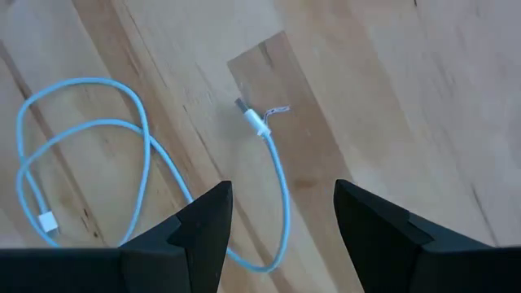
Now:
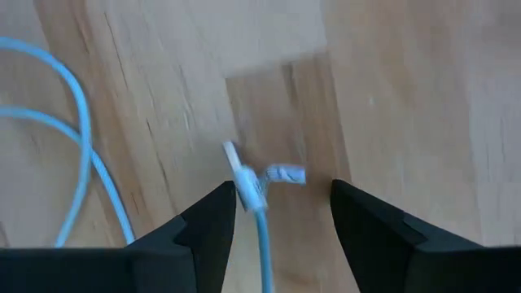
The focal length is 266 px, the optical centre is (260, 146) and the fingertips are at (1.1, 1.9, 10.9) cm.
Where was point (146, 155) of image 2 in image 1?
[186, 128]
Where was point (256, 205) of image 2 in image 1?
[262, 130]
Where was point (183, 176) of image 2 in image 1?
[214, 135]
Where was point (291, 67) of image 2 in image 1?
[264, 43]
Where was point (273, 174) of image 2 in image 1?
[269, 112]
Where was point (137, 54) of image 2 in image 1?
[169, 64]
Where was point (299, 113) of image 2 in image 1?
[277, 72]
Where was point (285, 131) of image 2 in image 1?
[270, 84]
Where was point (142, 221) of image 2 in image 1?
[192, 179]
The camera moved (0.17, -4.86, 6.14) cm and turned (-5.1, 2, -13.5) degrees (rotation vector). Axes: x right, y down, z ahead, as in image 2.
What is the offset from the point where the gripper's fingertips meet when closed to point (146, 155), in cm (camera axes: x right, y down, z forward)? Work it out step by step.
Match in image 1: (186, 128)
Lens distortion: small
Without the rotation = (186, 128) rotated by (5.1, -2, 13.5) degrees = (184, 86)
Shift in y = 86 - 155 = -69 px
Pixels from centre = 86 - 146 = -60 px
Depth = (focal length × move down - pixels from centre × move ahead) / shift = (266 × (-4.86) - (-60) × 6.14) / (-69) = (-1292.76 - (-368.4)) / (-69) = -924.36 / (-69) = 13.4 cm
Right of the camera = (x - centre x) × depth / focal length = (146 - 260) × 13.4 / 266 = -5.7 cm
Down from the camera = (y - centre y) × depth / focal length = (155 - 146) × 13.4 / 266 = 0.5 cm
From the fingertips = (right, down, depth) - fingertips = (-5.7, 0.5, 13.4) - (1.1, 1.9, 10.9) = (-6.8, -1.4, 2.5) cm
Between the fingers? no
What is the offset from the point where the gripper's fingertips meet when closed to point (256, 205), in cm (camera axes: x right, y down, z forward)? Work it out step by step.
Match in image 1: (262, 130)
Lens distortion: small
Without the rotation = (262, 130) rotated by (5.1, -2, 13.5) degrees = (259, 106)
Shift in y = 106 - 205 = -99 px
Pixels from centre = 106 - 146 = -40 px
Depth = (focal length × move down - pixels from centre × move ahead) / shift = (266 × (-4.86) - (-40) × 6.14) / (-99) = (-1292.76 - (-245.6)) / (-99) = -1047.16 / (-99) = 10.6 cm
Right of the camera = (x - centre x) × depth / focal length = (256 - 260) × 10.6 / 266 = -0.2 cm
Down from the camera = (y - centre y) × depth / focal length = (205 - 146) × 10.6 / 266 = 2.4 cm
From the fingertips = (right, down, depth) - fingertips = (-0.2, 2.4, 10.6) - (1.1, 1.9, 10.9) = (-1.3, 0.5, -0.3) cm
Between the fingers? yes
